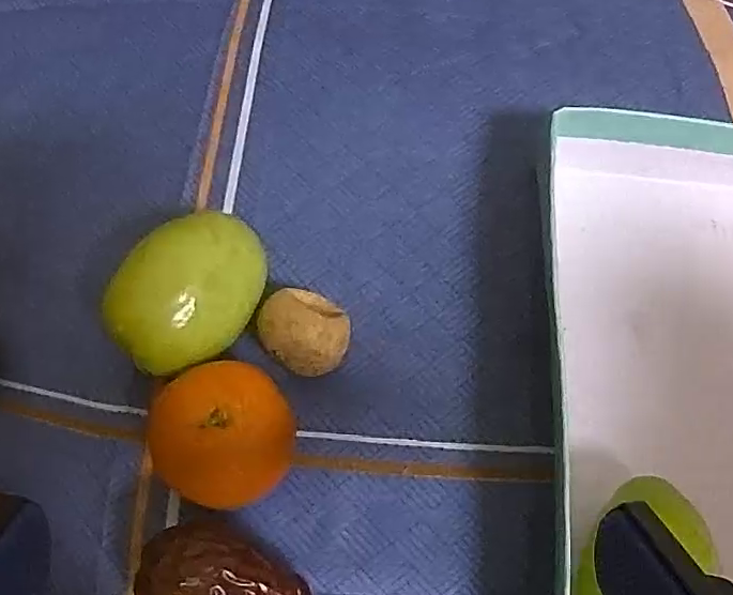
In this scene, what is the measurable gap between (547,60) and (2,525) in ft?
0.789

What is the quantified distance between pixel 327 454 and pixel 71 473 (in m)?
0.076

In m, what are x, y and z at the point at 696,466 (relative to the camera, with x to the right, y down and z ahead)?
(0.101, 0.050, 0.177)

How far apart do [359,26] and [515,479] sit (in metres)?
0.181

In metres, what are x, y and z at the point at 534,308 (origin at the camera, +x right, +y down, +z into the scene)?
(0.052, 0.003, 0.200)

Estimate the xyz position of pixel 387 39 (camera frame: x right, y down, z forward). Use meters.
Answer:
(0.010, -0.102, 0.246)

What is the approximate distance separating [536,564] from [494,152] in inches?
5.36

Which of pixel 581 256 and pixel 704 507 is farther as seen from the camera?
pixel 581 256

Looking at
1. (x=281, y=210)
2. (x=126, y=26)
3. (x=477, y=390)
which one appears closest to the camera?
(x=477, y=390)

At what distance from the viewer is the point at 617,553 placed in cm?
10.0

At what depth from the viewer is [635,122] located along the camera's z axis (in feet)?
0.651

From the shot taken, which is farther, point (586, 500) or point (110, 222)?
point (110, 222)

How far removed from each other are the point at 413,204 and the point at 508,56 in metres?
0.082

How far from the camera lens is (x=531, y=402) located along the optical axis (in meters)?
0.188

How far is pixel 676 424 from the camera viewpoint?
183 millimetres

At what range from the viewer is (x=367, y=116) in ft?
0.750

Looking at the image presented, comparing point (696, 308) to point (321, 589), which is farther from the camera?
point (696, 308)

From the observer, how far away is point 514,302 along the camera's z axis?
0.659ft

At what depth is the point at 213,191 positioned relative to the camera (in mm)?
215

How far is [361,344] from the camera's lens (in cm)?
19.4

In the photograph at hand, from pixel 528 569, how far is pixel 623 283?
0.095 meters

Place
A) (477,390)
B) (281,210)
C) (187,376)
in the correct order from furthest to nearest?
(281,210) → (477,390) → (187,376)

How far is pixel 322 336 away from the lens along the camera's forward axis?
0.178m
